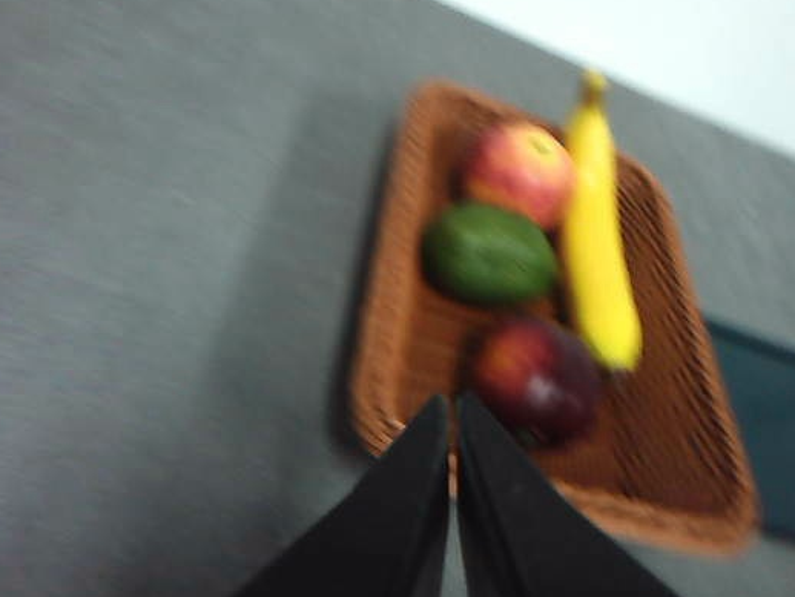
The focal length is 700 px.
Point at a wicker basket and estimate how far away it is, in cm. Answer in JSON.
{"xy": [662, 476], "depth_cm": 35.3}
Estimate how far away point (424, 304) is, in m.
0.385
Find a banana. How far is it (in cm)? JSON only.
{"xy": [590, 240], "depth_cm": 43.1}
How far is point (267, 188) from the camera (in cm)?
41.2
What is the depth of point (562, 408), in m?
0.316
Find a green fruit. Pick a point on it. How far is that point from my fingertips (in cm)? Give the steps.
Where the fingertips would meet: at (459, 415), depth ≈ 12.3 cm
Green fruit: at (488, 255), depth ≈ 37.2 cm
Ahead = object depth - fingertip depth = 37.2 - 12.3 = 24.9 cm
Right of the fingertips ≈ 1.8 cm
Down from the fingertips ≈ -2.6 cm
Distance = sqrt(ahead^2 + right^2 + down^2) = sqrt(24.9^2 + 1.8^2 + (-2.6)^2) = 25.1 cm
